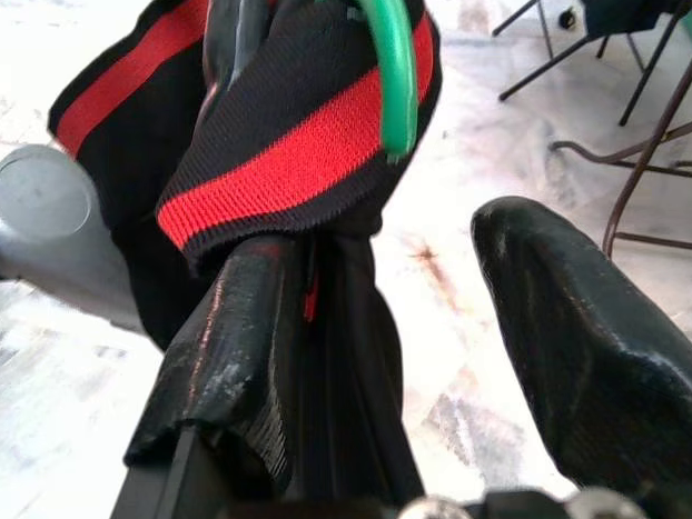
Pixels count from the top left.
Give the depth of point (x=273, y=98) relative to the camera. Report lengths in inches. ~4 inches
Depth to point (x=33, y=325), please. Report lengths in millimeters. ~867 millimeters
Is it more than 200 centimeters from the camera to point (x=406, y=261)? No
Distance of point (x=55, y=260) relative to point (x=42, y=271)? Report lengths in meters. ~0.01 meters
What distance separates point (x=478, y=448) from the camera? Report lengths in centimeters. ~82 centimeters
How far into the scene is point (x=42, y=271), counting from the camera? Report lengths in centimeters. ~27 centimeters
